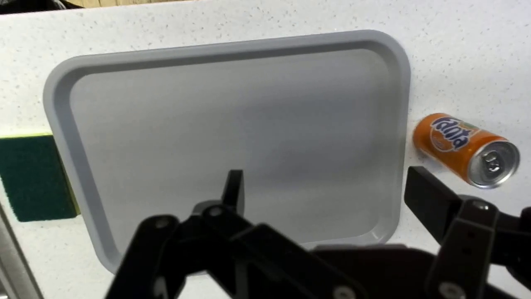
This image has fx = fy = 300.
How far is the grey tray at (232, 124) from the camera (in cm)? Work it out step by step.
Actual size ~ 41.4 cm
Edge pixels: (64, 167), (406, 136)
Size in the image = sqrt((406 - 64)**2 + (167 - 136)**2) = 343 px
Depth = focal length * actual size / size in the image = 300 * 41.4 / 343 = 36.2 cm
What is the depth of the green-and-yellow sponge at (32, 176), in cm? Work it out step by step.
Actual size ~ 10.8 cm
Edge pixels: (19, 137), (48, 220)
Size in the image = sqrt((48 - 19)**2 + (220 - 137)**2) = 88 px
Depth = focal length * actual size / size in the image = 300 * 10.8 / 88 = 36.8 cm
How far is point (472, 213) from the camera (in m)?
0.105
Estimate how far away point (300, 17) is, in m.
0.337
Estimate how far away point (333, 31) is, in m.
0.345
